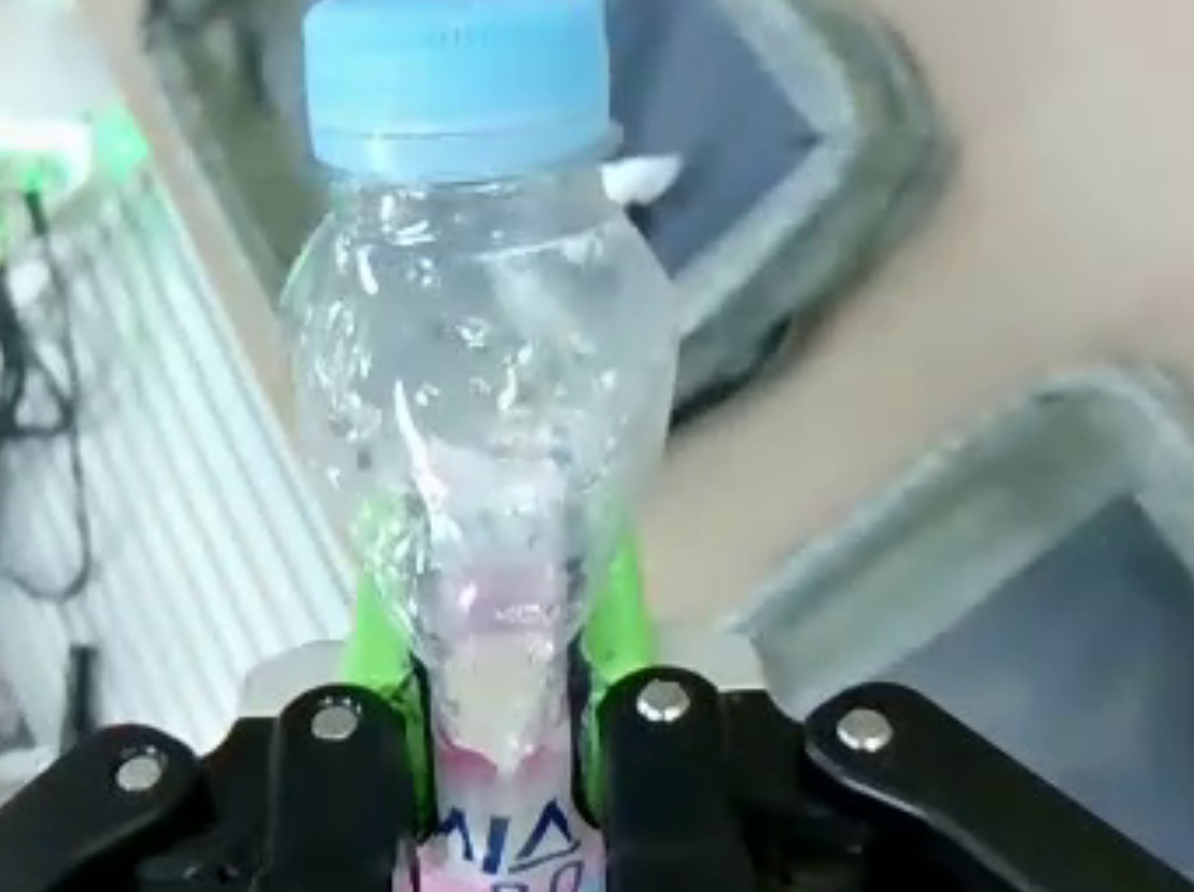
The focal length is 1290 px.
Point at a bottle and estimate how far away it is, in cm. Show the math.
Position in the image: (481, 316)
Endpoints: (333, 505), (657, 466)
Size in pixels = √((657 - 333)² + (505 - 466)²) = 326 px
True size ≈ 3.1 cm
Distance from the camera = focal length × true size / size in pixels = 1290 × 3.1 / 326 = 12.3 cm
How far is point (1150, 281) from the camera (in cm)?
35.7
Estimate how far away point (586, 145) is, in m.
0.120
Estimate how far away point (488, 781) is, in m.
0.117
